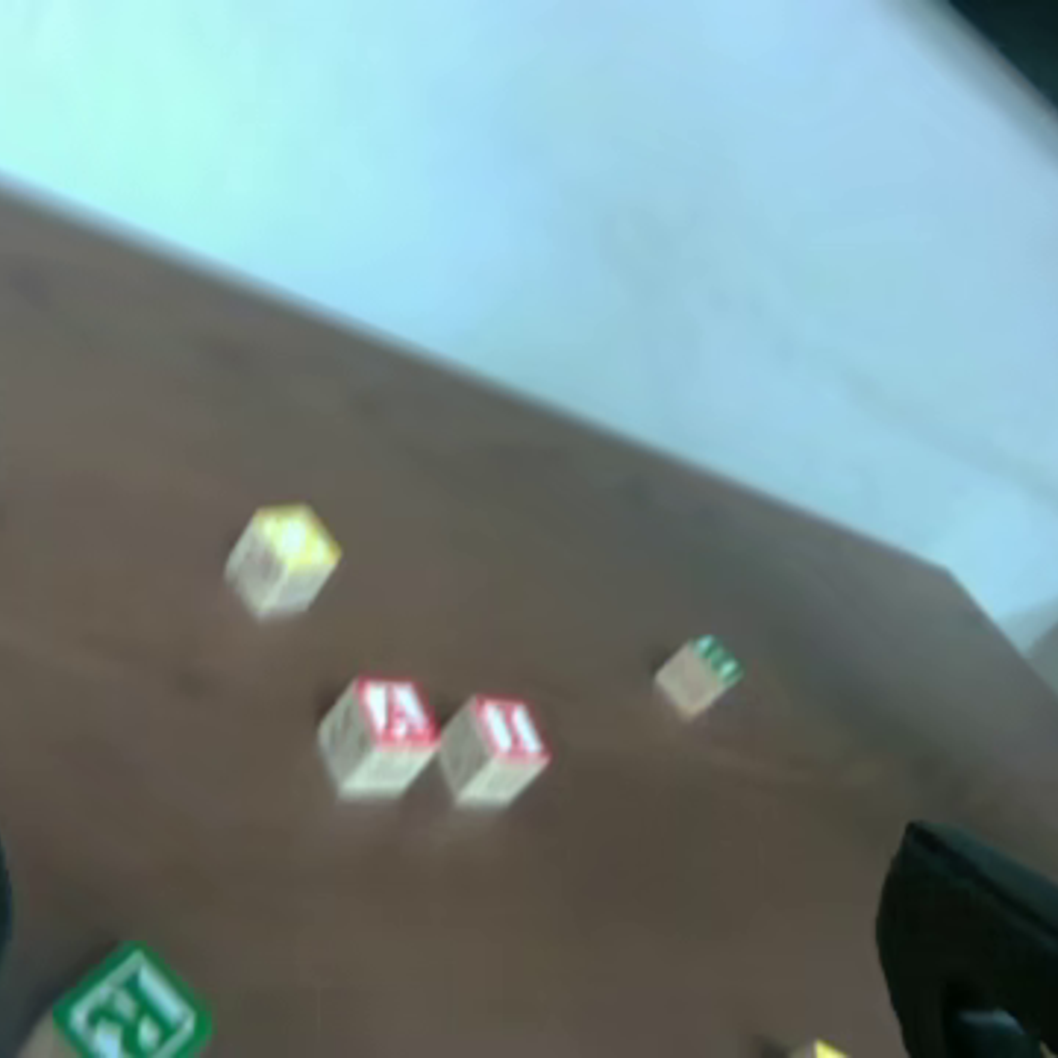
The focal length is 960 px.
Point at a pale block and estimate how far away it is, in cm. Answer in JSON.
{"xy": [492, 739], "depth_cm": 36.9}
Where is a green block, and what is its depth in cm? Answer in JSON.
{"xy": [124, 1009], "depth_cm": 22.2}
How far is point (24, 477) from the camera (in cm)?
37.8
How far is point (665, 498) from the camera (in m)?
0.749
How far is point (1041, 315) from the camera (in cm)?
88.4
